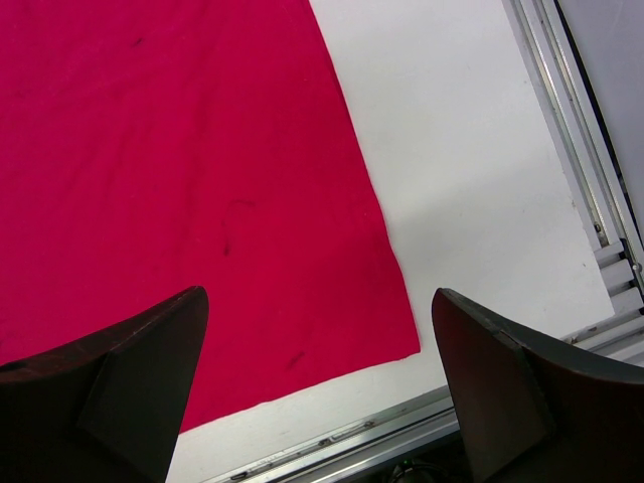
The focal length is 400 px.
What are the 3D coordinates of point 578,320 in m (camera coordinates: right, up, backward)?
(0.237, -0.074, -0.360)

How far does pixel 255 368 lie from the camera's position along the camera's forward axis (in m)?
0.36

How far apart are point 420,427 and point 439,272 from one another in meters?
0.15

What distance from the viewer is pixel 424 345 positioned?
0.36 metres

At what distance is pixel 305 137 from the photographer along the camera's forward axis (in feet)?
1.13

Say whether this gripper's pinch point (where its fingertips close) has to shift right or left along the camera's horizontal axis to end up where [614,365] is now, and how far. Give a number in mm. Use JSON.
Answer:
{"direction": "right", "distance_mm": 58}

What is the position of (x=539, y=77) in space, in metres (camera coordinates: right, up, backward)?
(0.202, 0.149, -0.360)

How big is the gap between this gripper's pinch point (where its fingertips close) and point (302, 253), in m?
0.20

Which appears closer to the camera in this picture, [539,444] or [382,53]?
[539,444]

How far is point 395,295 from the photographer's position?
1.164ft

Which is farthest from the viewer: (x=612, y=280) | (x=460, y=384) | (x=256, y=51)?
(x=612, y=280)

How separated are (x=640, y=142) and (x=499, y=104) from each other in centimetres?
13.5

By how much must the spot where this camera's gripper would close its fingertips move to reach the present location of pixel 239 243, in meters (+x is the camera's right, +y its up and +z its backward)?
(-0.068, 0.016, -0.201)

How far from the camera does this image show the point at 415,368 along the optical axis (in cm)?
36.1

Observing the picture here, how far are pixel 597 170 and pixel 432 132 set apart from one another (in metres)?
0.17

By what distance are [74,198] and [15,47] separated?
0.14 meters

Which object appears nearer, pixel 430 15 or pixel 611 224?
pixel 430 15

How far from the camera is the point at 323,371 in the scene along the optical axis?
360 millimetres

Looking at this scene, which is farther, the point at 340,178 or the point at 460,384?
the point at 340,178

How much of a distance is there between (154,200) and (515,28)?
35.7 cm

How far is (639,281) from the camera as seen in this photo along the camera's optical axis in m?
0.38

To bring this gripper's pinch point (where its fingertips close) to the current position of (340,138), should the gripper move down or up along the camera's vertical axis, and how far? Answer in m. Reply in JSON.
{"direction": "up", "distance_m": 0.107}

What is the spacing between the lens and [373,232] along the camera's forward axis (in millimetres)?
351

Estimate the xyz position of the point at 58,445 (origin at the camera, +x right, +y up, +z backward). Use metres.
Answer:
(-0.045, -0.035, -0.067)

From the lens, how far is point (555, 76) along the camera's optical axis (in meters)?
0.36

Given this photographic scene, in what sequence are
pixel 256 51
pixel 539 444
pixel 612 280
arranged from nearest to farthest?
1. pixel 539 444
2. pixel 256 51
3. pixel 612 280

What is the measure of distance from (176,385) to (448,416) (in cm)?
32.9
